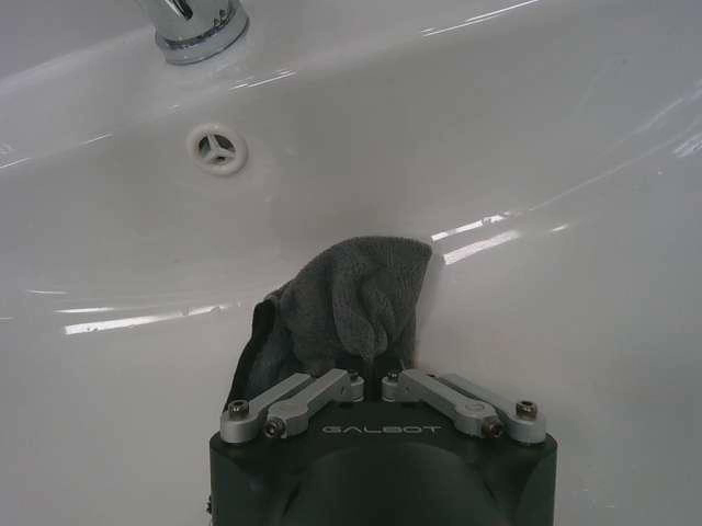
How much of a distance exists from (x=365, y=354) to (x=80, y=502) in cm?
19.8

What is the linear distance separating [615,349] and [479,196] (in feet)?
0.308

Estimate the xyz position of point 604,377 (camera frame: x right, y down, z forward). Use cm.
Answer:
(11.8, 5.0, 19.1)

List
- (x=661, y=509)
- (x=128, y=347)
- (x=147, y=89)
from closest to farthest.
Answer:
(x=661, y=509) < (x=147, y=89) < (x=128, y=347)

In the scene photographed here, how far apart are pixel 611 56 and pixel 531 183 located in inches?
2.37

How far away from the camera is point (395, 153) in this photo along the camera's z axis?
7.90 inches

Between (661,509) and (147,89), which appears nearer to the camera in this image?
(661,509)

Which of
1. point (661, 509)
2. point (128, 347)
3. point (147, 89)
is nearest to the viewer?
point (661, 509)

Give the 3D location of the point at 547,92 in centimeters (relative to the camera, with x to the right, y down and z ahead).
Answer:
(8.9, -7.6, 18.4)

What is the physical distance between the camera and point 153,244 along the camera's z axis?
245mm

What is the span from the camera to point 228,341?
258mm

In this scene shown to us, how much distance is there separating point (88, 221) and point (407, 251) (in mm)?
172

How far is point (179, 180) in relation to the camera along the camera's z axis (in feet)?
0.707

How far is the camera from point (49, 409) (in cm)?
26.3

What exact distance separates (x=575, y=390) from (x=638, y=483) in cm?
4.2

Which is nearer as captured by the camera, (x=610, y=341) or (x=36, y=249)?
(x=610, y=341)

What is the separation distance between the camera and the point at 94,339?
10.52 inches

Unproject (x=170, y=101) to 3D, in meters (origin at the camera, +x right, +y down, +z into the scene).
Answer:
(-0.082, -0.078, 0.202)

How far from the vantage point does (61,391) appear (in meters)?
0.265

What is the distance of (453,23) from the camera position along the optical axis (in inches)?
6.96

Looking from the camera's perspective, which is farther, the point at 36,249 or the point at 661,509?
the point at 36,249

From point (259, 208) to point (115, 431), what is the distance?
0.521 ft

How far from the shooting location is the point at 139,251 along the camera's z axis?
9.75 inches
